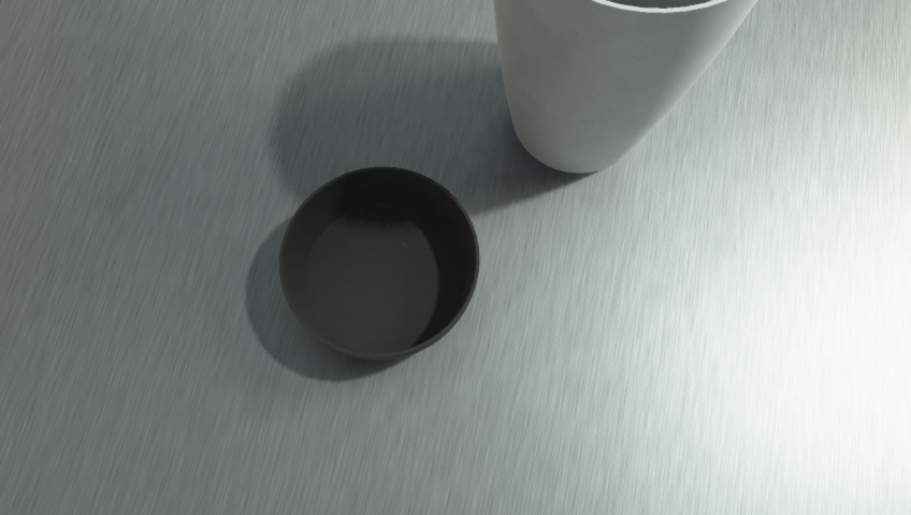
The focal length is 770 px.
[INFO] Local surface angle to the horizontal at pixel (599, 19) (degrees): 89°
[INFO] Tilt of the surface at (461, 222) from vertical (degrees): 8°
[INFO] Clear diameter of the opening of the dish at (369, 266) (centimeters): 6.5 cm
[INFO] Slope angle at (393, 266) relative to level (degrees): 0°
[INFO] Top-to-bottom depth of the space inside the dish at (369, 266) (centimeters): 2.1 cm
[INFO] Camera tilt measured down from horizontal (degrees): 72°
